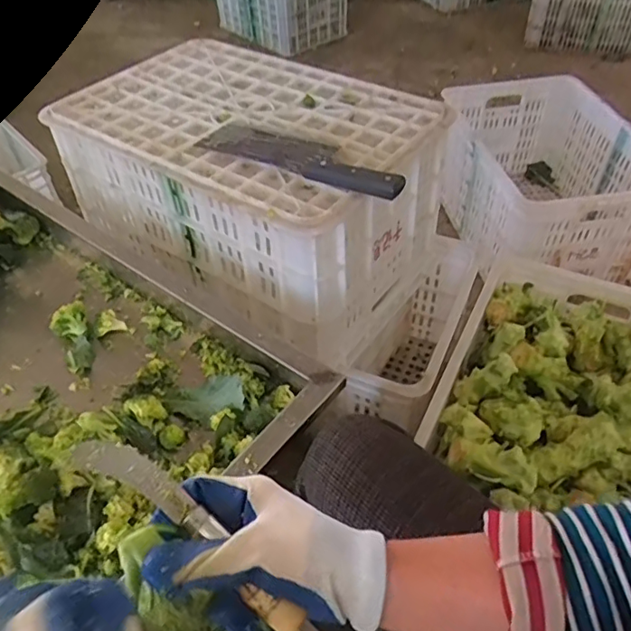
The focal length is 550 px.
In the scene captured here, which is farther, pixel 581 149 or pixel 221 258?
pixel 581 149

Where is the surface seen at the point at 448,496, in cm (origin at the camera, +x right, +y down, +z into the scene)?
(11.0, 14.9, 45.5)

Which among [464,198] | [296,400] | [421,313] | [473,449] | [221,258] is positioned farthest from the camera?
[464,198]

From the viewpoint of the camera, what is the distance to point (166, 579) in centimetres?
30.5

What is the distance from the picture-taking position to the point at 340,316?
29.79 inches

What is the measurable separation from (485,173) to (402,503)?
99.7 cm

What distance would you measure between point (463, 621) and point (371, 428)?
0.598 ft

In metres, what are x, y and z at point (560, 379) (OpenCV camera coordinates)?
(0.364, 0.095, 0.822)

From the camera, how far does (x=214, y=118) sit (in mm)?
815

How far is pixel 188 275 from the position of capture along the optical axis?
0.851m

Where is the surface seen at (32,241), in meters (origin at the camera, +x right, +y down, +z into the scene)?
(-0.437, -0.113, 0.854)

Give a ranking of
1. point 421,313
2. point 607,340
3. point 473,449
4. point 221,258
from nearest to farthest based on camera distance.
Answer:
point 473,449 < point 221,258 < point 607,340 < point 421,313

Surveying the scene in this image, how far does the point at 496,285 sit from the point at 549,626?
71.4cm

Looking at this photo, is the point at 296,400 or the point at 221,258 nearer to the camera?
the point at 296,400

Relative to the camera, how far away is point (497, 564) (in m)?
0.322

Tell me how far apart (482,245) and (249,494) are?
1.152 m

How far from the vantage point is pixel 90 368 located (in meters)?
0.679

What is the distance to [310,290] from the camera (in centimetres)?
67.8

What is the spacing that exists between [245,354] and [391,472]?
25.5cm

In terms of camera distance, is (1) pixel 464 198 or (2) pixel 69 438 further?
(1) pixel 464 198

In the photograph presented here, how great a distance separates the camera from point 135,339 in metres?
0.703

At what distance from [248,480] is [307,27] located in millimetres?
2706

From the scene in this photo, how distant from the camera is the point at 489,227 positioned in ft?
4.255
